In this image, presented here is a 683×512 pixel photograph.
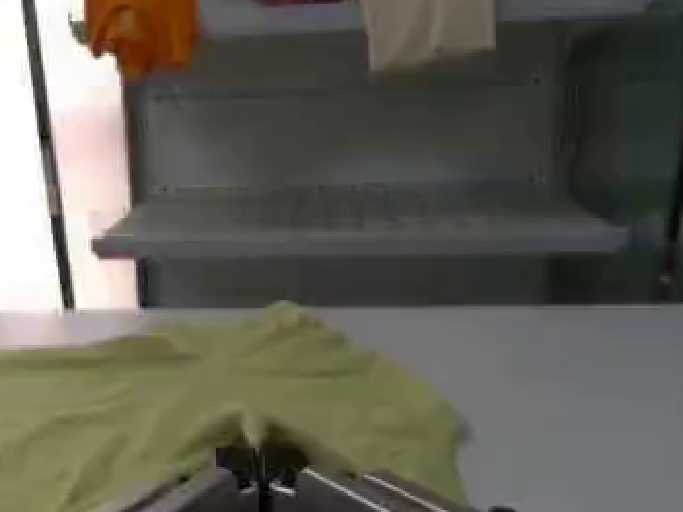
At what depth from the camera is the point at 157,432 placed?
0.423 m

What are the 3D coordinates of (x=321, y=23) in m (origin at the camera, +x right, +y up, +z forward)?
(-0.036, 0.369, 1.129)

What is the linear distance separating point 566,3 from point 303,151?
1.978 ft

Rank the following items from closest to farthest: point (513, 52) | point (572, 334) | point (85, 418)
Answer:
point (85, 418), point (572, 334), point (513, 52)

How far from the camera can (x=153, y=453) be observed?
39.8 centimetres

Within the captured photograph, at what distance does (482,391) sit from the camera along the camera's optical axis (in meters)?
0.494

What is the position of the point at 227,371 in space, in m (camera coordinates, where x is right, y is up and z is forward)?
(-0.089, -0.089, 0.519)

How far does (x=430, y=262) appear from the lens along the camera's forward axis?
5.092ft

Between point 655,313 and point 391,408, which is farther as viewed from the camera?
point 655,313

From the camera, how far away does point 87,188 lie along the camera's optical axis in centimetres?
176.3

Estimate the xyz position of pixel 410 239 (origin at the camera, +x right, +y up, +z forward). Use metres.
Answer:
(0.111, 0.026, 1.190)

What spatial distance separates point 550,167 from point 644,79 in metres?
0.375

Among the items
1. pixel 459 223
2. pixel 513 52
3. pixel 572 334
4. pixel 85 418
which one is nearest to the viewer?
pixel 85 418

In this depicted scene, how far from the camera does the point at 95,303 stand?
5.936 feet

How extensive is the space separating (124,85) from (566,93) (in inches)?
36.62

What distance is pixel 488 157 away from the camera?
1.538 meters

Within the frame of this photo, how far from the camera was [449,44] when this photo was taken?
1.112m

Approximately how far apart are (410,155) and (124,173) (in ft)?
2.418

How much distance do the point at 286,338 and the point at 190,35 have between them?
70.0 centimetres

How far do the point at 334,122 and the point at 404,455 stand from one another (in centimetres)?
119.0

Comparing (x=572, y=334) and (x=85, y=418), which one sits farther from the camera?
(x=572, y=334)

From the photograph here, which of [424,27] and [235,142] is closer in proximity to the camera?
[424,27]

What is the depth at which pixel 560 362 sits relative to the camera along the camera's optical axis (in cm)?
54.2
